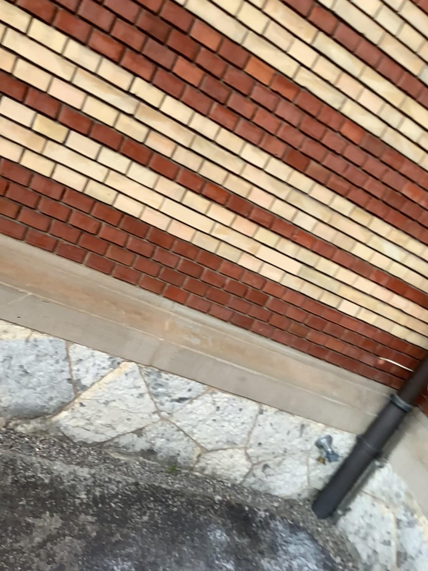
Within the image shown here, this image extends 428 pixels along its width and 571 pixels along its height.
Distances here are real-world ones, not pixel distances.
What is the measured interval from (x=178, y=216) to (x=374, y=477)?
180cm

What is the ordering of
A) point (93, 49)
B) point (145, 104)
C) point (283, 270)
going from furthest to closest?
point (283, 270) → point (145, 104) → point (93, 49)

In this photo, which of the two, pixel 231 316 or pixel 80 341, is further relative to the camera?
pixel 231 316

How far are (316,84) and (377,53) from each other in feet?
0.92

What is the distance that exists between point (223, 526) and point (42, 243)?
1.57 m

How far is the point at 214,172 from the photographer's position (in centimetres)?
198

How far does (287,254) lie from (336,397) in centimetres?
89

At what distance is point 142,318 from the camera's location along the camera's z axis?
6.98ft

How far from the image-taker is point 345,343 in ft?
8.37

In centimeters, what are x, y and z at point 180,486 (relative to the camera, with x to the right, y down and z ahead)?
(-17, 104, 237)

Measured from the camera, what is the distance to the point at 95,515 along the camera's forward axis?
196 cm

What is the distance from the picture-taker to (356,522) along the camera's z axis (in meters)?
2.56

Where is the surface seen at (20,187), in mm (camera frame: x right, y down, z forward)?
(-753, -358, 1829)

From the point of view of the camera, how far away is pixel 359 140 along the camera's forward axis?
6.84ft

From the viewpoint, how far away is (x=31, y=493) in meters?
1.90

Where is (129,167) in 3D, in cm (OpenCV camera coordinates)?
(-34, -45, 189)

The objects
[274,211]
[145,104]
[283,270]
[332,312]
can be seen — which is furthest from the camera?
[332,312]

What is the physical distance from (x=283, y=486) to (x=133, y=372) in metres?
1.23

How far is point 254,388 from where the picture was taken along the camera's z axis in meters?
2.39

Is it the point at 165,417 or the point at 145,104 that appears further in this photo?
the point at 165,417

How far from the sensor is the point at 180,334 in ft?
7.23

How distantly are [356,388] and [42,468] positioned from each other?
1.66 m

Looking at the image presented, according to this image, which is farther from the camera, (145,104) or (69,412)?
(69,412)
